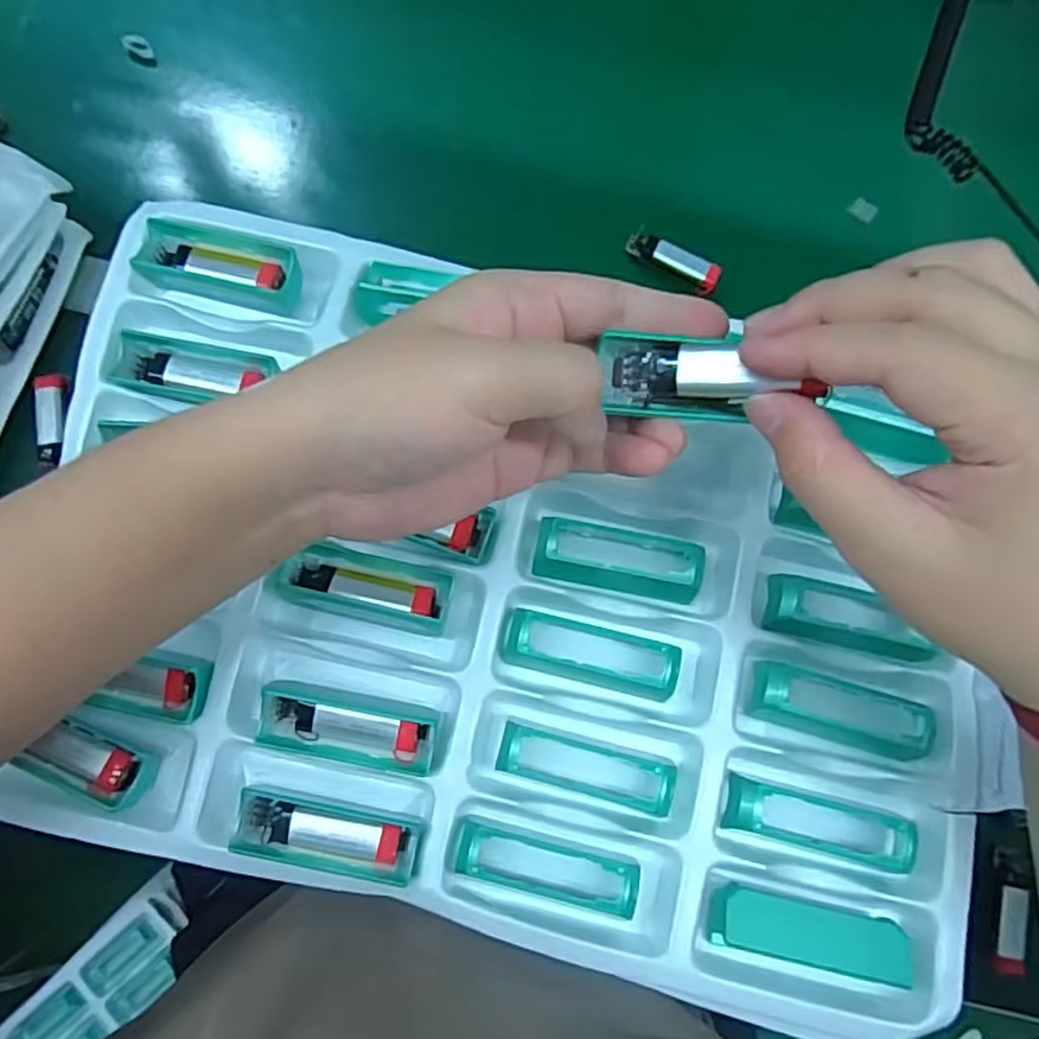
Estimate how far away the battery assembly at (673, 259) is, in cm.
49.3
